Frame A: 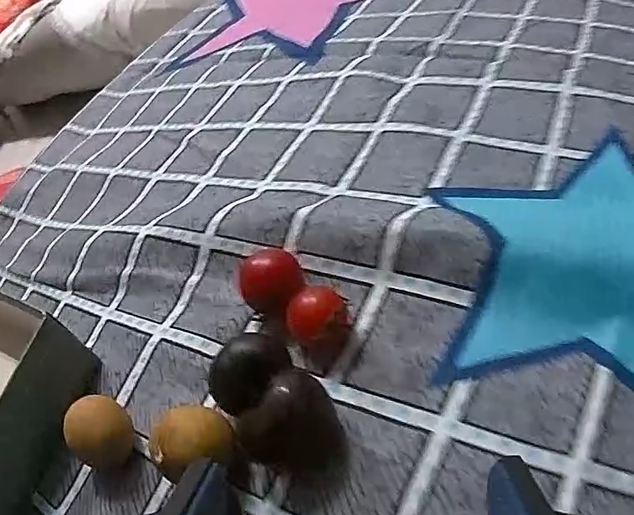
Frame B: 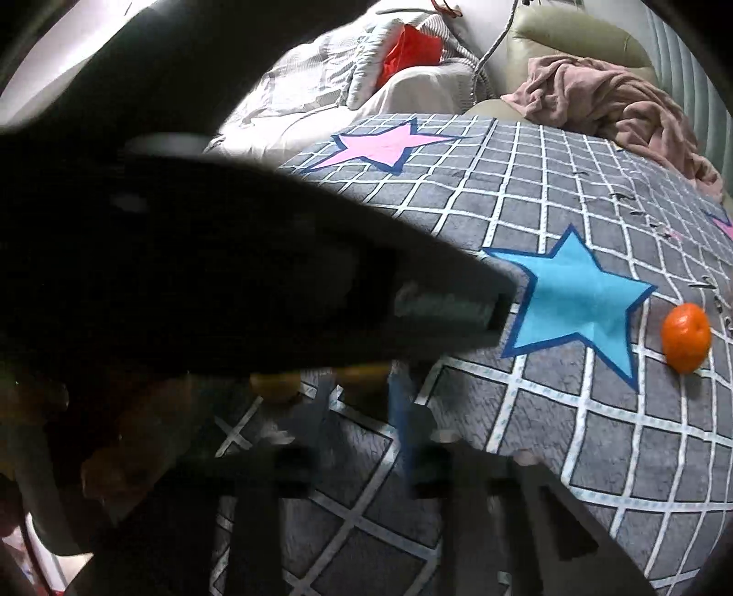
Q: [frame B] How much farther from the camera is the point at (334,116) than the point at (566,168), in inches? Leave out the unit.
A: 27.6
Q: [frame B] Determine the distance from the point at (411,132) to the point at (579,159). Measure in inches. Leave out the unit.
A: 10.0
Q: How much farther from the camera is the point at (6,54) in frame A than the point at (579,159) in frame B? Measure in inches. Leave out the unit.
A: 60.0
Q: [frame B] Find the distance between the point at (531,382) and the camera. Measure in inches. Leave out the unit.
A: 4.5
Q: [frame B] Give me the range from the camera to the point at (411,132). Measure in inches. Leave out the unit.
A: 14.5
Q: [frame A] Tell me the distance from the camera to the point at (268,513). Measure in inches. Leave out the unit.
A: 5.4
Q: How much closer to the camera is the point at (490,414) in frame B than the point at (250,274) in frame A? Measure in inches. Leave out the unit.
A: 2.6
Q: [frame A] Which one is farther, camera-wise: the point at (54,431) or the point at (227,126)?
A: point at (227,126)
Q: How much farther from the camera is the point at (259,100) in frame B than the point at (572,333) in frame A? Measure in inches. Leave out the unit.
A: 55.2
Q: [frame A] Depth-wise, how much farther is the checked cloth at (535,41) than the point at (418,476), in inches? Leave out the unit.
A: 4.7
